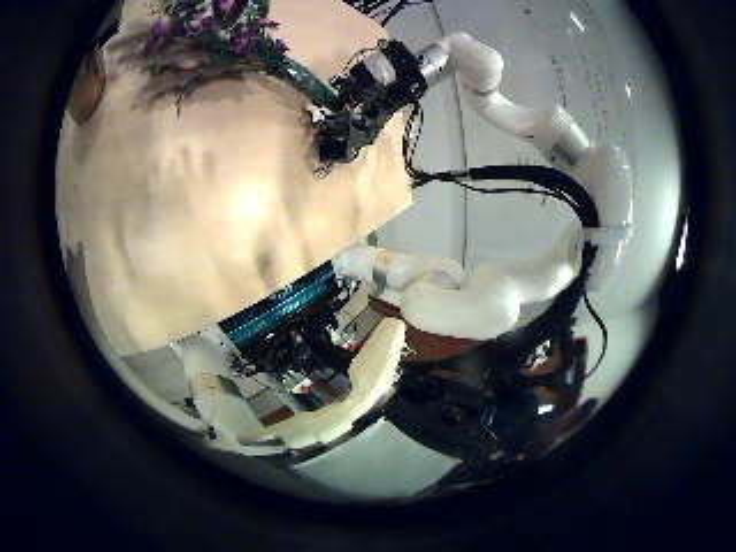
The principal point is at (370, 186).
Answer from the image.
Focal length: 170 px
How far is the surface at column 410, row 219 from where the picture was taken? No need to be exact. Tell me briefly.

1.30 meters.

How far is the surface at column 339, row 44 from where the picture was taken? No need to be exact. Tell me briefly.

0.40 meters.

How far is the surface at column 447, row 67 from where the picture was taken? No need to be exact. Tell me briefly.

0.28 meters.

